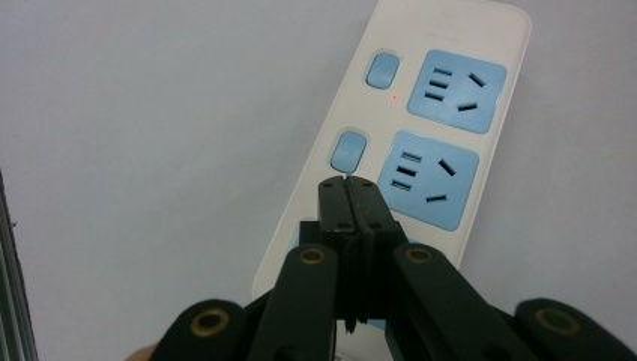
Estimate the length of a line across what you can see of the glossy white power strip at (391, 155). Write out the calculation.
Real size ≈ 6.9 cm
Edge pixels: (325, 125), (480, 195)
Size in pixels = √((480 − 325)² + (195 − 125)²) = 170 px
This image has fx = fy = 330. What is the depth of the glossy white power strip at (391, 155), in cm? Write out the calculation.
Distance = focal length × real size / size in pixels = 330 × 6.9 / 170 = 13.4 cm
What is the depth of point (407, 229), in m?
0.13
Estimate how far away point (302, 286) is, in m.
0.06
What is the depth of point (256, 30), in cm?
20.4
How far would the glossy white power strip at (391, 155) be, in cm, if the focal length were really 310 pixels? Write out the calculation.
Distance = focal length × real size / size in pixels = 310 × 6.9 / 170 = 12.6 cm
